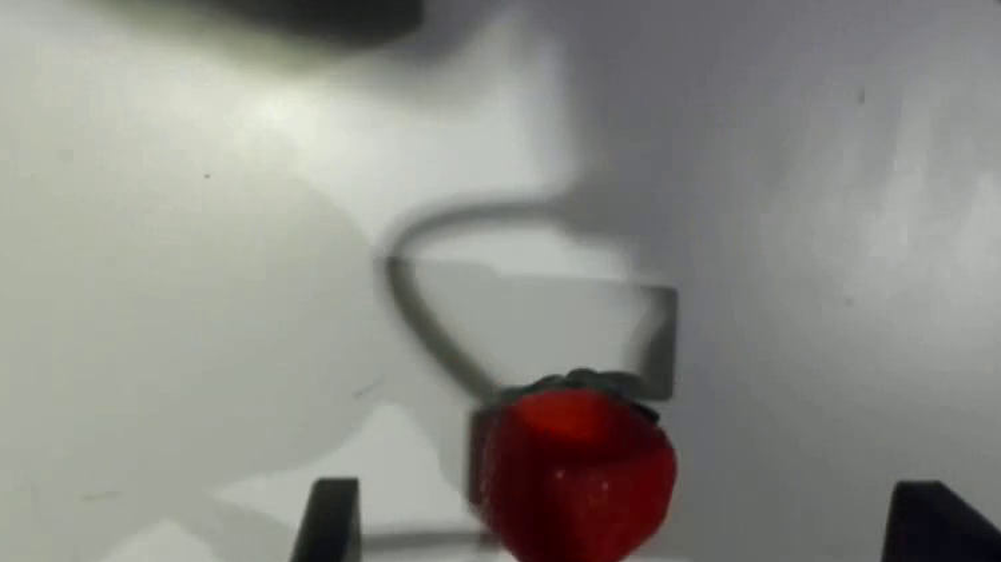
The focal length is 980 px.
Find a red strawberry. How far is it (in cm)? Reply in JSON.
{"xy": [576, 458], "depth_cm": 22.5}
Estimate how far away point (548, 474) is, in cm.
22.5
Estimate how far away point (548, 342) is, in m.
0.25
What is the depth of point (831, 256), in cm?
24.0
